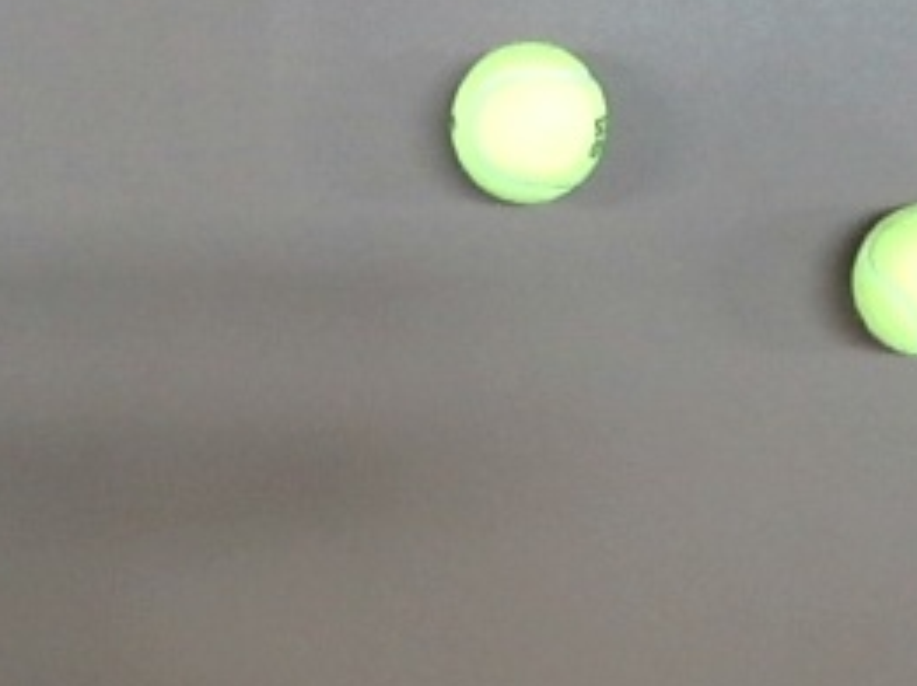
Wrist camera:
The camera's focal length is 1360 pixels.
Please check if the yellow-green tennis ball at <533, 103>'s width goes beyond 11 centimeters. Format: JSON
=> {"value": false}
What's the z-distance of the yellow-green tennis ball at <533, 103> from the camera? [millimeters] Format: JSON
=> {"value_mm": 565}
